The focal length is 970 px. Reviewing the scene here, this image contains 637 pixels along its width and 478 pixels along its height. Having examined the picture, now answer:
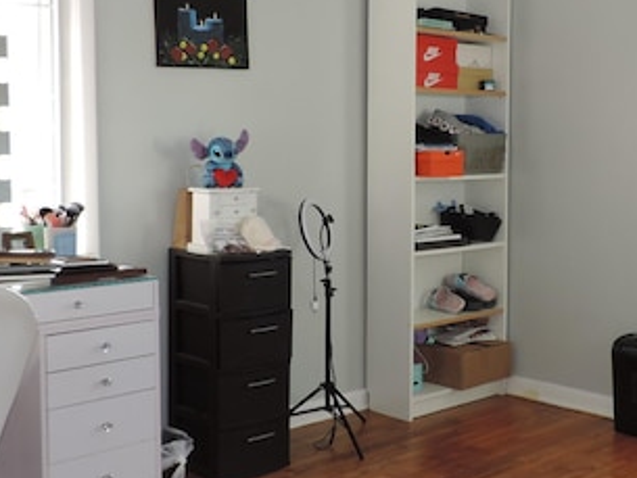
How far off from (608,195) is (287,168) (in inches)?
57.8

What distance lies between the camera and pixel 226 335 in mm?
3597

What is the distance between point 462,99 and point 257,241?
1.64 metres

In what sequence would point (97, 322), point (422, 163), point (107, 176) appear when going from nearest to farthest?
point (97, 322) < point (107, 176) < point (422, 163)

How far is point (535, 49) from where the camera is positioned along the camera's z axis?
4576mm

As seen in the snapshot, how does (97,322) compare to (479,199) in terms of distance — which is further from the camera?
(479,199)

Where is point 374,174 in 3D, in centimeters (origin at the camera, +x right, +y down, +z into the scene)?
(26, -30, 449)

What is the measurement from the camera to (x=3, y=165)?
11.7 ft

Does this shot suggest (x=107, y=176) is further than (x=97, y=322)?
Yes

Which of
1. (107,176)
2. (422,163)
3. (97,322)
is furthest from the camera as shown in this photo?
(422,163)

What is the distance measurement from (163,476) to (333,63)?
79.1 inches

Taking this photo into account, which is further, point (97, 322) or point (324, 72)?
point (324, 72)

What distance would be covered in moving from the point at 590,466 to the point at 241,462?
1340 millimetres

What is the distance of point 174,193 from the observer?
12.9ft

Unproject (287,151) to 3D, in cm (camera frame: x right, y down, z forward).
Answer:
(-13, -39, 426)

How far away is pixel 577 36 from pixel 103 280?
8.35 feet

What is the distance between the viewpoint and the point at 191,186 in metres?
3.91

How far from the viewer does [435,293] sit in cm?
476

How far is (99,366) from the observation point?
2.96 meters

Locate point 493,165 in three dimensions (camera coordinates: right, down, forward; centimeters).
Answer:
(86, -36, 465)

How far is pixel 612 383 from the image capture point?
4.24 metres

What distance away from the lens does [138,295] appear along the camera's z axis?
3.05 metres

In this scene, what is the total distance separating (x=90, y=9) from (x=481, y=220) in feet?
6.77
